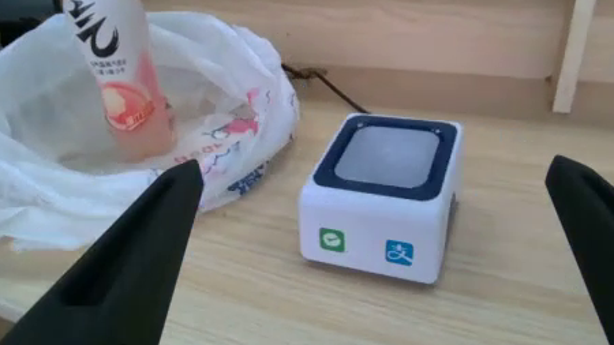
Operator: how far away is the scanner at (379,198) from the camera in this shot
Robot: 28.5 centimeters
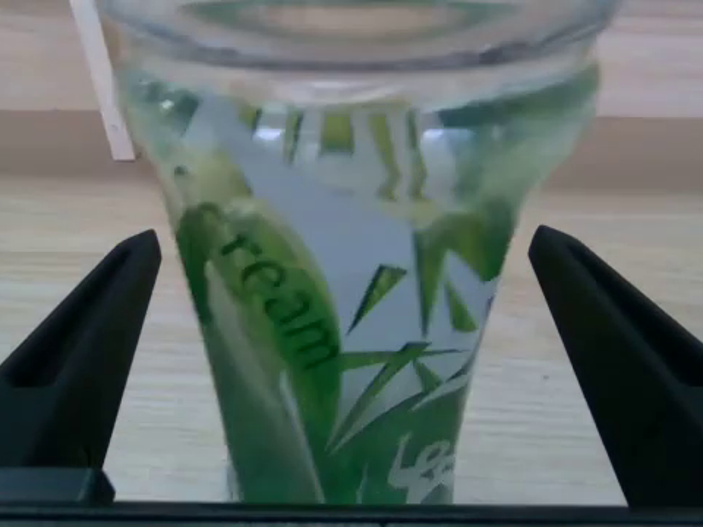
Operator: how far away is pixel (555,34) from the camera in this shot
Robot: 40.1 centimeters
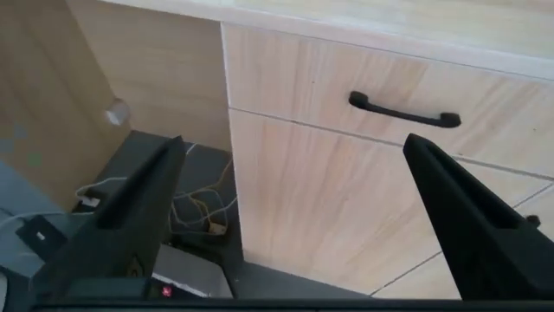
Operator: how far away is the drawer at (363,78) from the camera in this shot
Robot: 33.1 centimeters
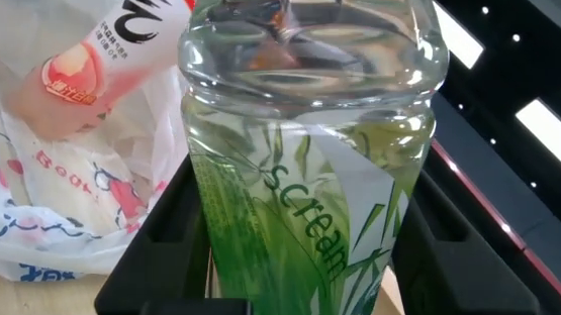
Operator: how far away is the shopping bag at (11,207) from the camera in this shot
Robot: 17.7 centimeters
